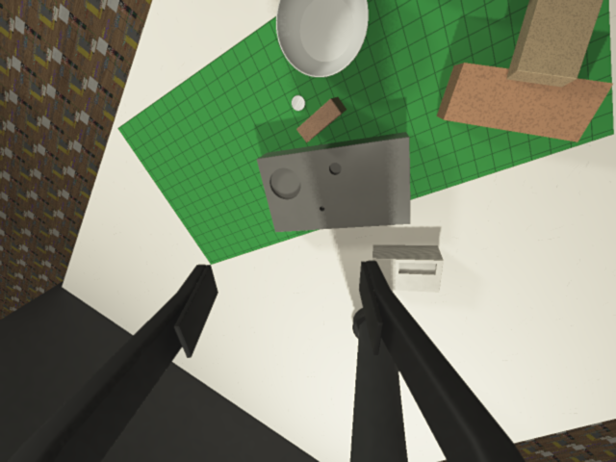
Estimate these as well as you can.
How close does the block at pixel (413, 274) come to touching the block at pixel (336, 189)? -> roughly 5.4 centimetres
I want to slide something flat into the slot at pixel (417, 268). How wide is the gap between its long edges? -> roughly 2.0 centimetres
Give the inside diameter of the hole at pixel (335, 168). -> roughly 1.6 centimetres
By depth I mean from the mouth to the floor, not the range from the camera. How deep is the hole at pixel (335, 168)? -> roughly 1.0 centimetres
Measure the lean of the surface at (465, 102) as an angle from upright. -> roughly 90°
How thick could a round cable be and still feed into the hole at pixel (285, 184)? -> roughly 4.6 centimetres
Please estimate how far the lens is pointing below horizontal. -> roughly 59°
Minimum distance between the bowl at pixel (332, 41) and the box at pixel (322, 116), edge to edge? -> roughly 2.3 centimetres
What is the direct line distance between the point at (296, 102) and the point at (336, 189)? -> roughly 12.8 centimetres
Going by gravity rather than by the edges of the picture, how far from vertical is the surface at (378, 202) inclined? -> roughly 90°
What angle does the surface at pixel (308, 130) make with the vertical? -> roughly 90°
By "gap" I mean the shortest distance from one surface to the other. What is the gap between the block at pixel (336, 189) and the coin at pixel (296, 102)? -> roughly 4.9 centimetres
